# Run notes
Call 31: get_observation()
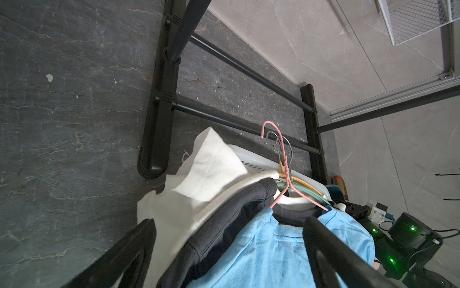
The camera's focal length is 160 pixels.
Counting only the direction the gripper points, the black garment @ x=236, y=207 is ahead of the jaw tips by 67 millimeters.
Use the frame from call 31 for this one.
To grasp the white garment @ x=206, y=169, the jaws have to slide left.
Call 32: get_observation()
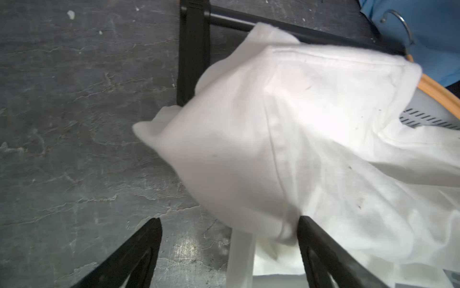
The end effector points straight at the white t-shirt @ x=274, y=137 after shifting 27 millimeters right and 44 millimeters up.
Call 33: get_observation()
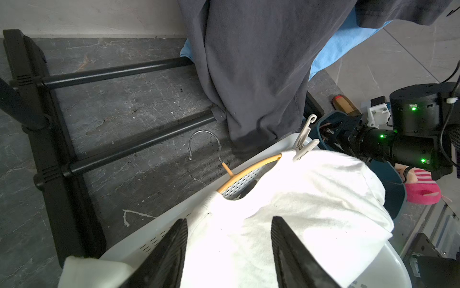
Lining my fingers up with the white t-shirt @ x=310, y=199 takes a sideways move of 122 millimeters right.
